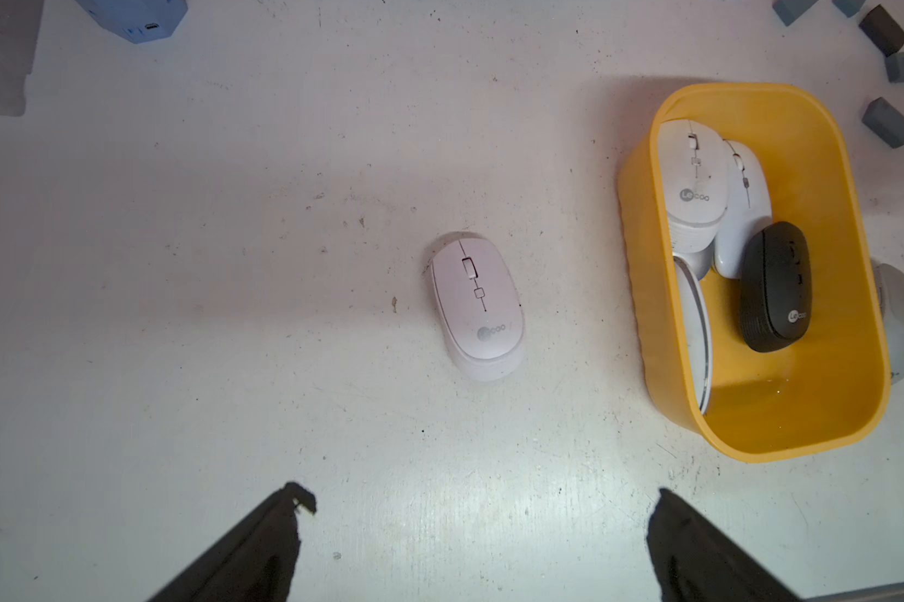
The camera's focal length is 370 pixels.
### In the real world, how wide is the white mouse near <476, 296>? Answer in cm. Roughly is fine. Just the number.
6

